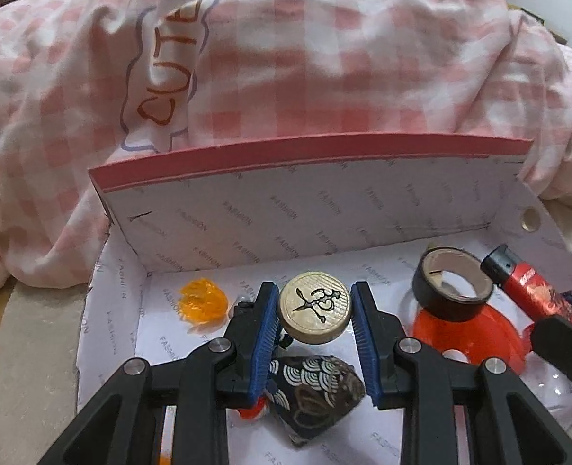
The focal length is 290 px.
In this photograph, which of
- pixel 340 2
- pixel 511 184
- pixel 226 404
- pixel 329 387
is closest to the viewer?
pixel 226 404

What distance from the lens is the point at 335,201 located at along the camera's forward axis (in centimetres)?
16.0

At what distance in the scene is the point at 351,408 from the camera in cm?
10.5

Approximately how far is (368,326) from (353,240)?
0.102m

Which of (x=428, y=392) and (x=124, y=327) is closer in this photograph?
(x=428, y=392)

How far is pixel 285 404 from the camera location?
0.107m

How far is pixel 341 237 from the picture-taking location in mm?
184

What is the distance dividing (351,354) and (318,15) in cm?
19.3

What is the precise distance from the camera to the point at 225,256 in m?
0.183

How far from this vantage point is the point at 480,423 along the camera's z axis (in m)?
0.052

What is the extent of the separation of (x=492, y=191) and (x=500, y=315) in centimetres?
9.1

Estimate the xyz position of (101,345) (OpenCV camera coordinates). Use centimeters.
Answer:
(-9.3, 5.7, 11.5)

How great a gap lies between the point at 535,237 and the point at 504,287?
10.2 centimetres

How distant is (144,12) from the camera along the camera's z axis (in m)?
0.123

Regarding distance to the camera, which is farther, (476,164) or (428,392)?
(476,164)

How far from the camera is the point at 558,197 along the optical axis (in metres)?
0.212

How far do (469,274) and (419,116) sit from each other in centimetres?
10.1

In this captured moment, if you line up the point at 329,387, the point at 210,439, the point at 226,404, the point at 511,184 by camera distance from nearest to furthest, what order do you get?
the point at 210,439 → the point at 226,404 → the point at 329,387 → the point at 511,184

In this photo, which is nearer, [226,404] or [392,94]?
[226,404]

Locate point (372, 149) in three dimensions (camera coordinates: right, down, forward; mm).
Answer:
(43, -41, 136)

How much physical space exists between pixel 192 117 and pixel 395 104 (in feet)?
0.400

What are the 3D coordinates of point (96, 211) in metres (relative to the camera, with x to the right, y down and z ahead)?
(-0.122, -0.011, 0.157)

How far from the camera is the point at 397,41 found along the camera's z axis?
0.138 meters
